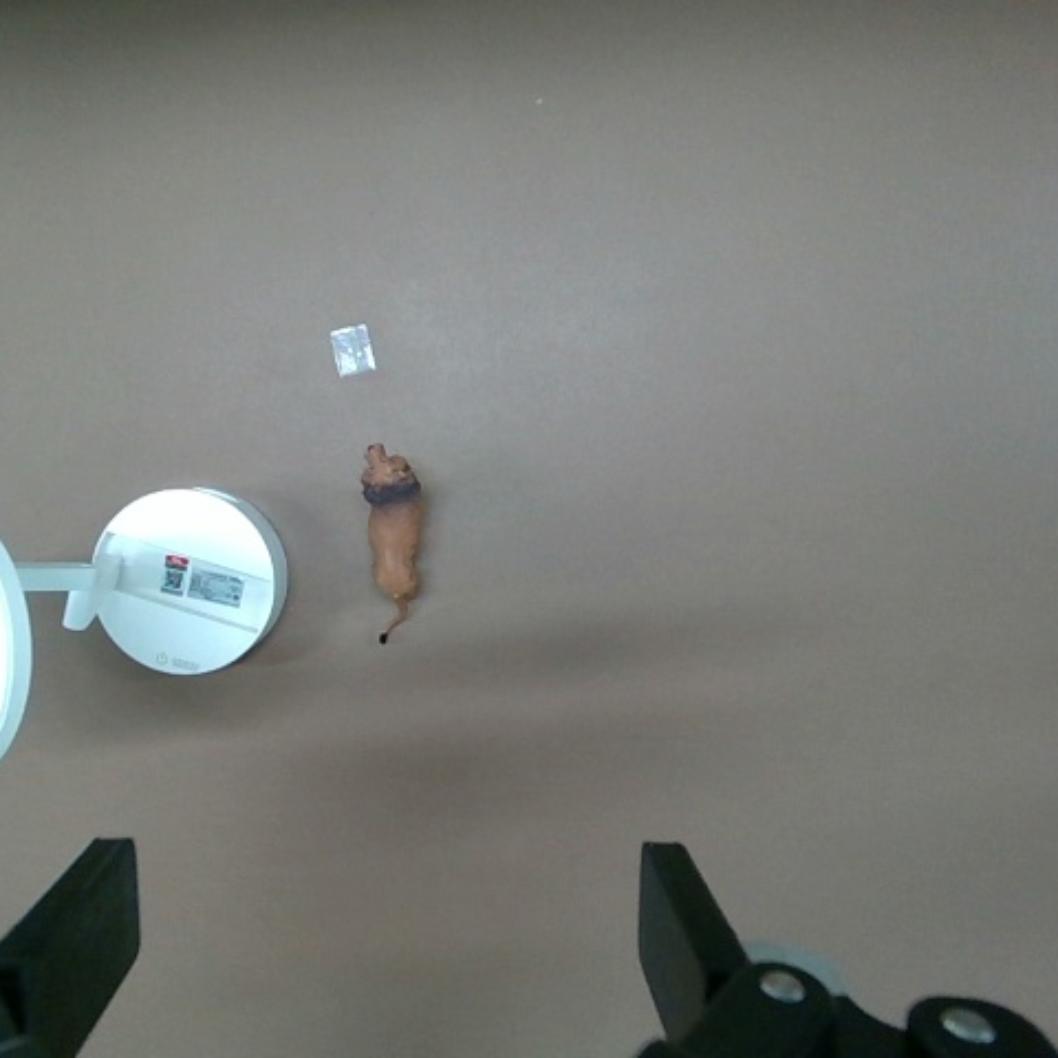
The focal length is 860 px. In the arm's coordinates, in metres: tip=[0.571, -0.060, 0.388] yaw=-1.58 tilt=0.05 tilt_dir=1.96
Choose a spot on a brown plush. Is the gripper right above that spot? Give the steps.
Brown plush: pixel (386, 483)
Where the gripper would land: (459, 568)
Offset right in the picture ≈ -0.038 m
Offset up in the picture ≈ 0.059 m
Picture right, in the arm's axes = (cos(yaw), sin(yaw)) = (cos(-1.58), sin(-1.58)) = (-0.009, -1.000)
Picture up, in the arm's axes = (-sin(yaw), cos(yaw)) = (1.000, -0.009)
Move = offset right × picture right + offset up × picture up = -0.038 × (-0.009, -1.000) + 0.059 × (1.000, -0.009) = (0.059, 0.037) m
Goal = tip + move = (0.571, -0.060) + (0.059, 0.037) = (0.630, -0.023) m
Length of the move = √(0.059² + 0.037²) = 0.070 m
Lined up (within 0.02 m)? 0.070 ≥ 0.02, so no
